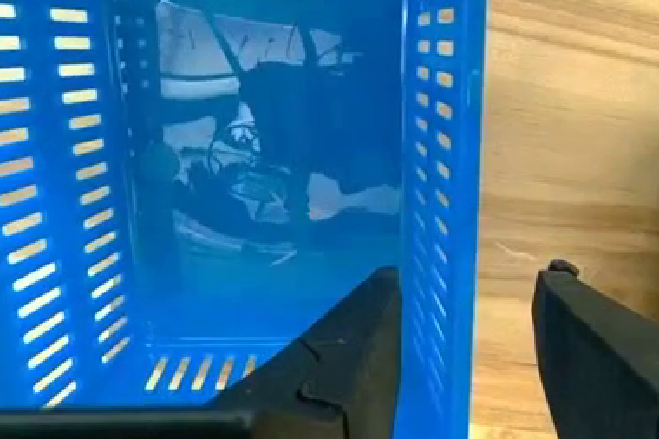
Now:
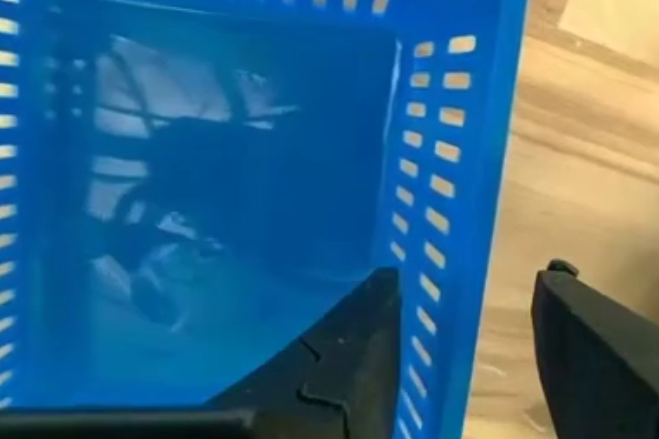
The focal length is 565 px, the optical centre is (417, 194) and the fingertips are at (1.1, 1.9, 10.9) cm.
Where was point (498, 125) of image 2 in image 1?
[477, 42]
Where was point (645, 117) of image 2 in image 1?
[650, 4]
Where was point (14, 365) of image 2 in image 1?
[126, 290]
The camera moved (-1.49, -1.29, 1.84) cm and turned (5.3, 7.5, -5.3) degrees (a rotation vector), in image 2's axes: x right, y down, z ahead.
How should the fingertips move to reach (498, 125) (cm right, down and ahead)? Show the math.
Same point in image 1: (477, 42)
Lens distortion: small
Corrected for the turn = (477, 42) rotated by (-5.3, -7.5, 5.3) degrees = (413, 100)
Disparity in x = 413 - 498 = -85 px
Pixels from centre = 413 - 417 = -4 px
Depth = (focal length · move right - pixels from centre · move ahead) / disparity = (565 · (-1.49) - (-4) · 1.84) / (-85) = (-841.85 - (-7.36)) / (-85) = -834.49 / (-85) = 9.8 cm
Right of the camera = (x - centre x) · depth / focal length = (498 - 417) · 9.8 / 565 = 1.4 cm
Down from the camera = (y - centre y) · depth / focal length = (125 - 194) · 9.8 / 565 = -1.2 cm
From the fingertips = (right, down, depth) - fingertips = (1.4, -1.2, 9.8) - (1.1, 1.9, 10.9) = (0.3, -3.1, -1.1) cm
Would closing now pinch that exact spot? no
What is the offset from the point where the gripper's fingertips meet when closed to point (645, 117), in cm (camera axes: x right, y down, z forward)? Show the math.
Same point in image 1: (650, 4)
Lens distortion: small
Corrected for the turn = (650, 4) rotated by (-5.3, -7.5, 5.3) degrees = (576, 85)
Disparity in x = 576 - 645 = -69 px
Pixels from centre = 576 - 417 = 159 px
Depth = (focal length · move right - pixels from centre · move ahead) / disparity = (565 · (-1.49) - 159 · 1.84) / (-69) = (-841.85 - 292.56) / (-69) = -1134.41 / (-69) = 16.4 cm
Right of the camera = (x - centre x) · depth / focal length = (645 - 417) · 16.4 / 565 = 6.6 cm
Down from the camera = (y - centre y) · depth / focal length = (117 - 194) · 16.4 / 565 = -2.2 cm
From the fingertips = (right, down, depth) - fingertips = (6.6, -2.2, 16.4) - (1.1, 1.9, 10.9) = (5.5, -4.1, 5.5) cm
Would closing now pinch that exact spot? no
